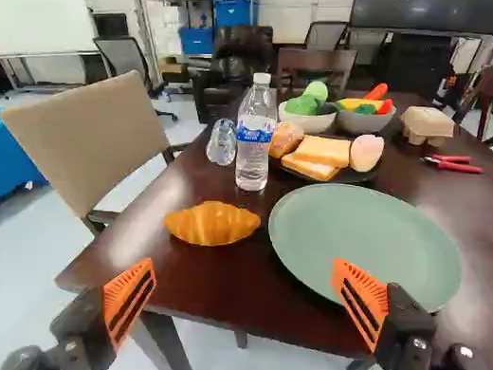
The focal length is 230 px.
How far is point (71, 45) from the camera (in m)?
3.281
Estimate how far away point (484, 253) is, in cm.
31.4
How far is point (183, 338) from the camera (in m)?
0.890
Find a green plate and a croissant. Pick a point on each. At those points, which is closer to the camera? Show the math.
Green plate: at (321, 223), depth ≈ 35.6 cm
Croissant: at (211, 223), depth ≈ 31.2 cm
Comparison: 31.2 < 35.6
Answer: croissant
